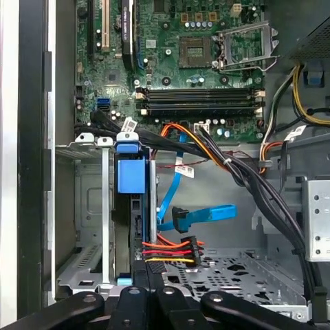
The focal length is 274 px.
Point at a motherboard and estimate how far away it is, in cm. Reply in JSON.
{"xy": [186, 62], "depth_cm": 35.4}
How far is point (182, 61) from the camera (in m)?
0.35
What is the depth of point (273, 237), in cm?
33.2
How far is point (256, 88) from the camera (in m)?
0.34
